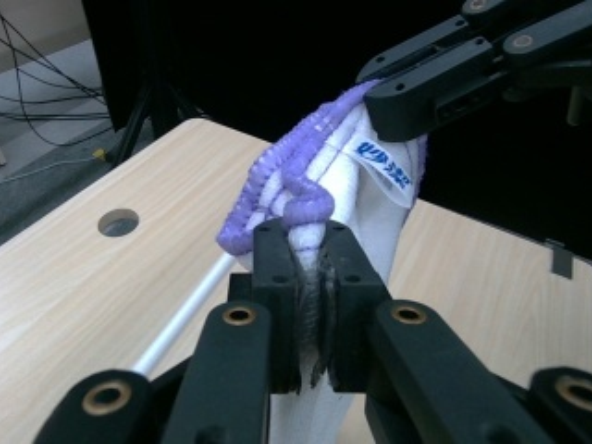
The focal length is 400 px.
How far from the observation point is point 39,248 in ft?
1.406

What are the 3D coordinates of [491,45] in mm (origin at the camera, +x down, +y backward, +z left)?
(-53, -124, -58)

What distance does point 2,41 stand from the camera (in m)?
1.318

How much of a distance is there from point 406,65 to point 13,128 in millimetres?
2007

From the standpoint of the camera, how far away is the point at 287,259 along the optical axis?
8.4cm

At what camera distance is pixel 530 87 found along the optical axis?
12.9 centimetres

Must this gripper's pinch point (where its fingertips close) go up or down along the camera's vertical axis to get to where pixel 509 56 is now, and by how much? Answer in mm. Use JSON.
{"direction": "up", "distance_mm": 55}

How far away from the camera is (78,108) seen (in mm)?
1790

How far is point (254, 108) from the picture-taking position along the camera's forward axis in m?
1.351

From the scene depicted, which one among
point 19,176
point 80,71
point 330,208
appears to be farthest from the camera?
point 80,71

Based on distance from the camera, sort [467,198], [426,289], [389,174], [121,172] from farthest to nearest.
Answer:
[467,198]
[121,172]
[426,289]
[389,174]

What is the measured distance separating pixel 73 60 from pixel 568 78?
94.28 inches

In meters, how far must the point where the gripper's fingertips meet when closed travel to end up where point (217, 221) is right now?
0.382

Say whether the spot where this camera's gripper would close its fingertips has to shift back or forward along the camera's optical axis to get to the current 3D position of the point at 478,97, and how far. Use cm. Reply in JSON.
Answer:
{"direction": "forward", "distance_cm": 1.8}

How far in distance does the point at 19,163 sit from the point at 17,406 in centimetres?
150.5

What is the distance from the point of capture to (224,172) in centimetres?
54.7

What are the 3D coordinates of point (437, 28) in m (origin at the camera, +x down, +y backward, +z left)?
(-0.067, -0.141, -0.048)

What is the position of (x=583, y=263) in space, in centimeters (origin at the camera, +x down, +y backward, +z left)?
(4.8, -48.2, -32.7)

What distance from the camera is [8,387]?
0.322m

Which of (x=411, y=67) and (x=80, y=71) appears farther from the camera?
(x=80, y=71)

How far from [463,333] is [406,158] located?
31.8 cm

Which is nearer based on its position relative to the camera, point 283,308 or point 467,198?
point 283,308

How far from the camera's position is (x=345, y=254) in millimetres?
87

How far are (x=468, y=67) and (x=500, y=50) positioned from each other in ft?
0.049

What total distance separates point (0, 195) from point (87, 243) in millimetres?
1246

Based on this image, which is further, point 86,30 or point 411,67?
point 86,30

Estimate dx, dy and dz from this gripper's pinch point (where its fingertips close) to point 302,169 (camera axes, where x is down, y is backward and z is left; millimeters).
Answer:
(-20, 6, 0)
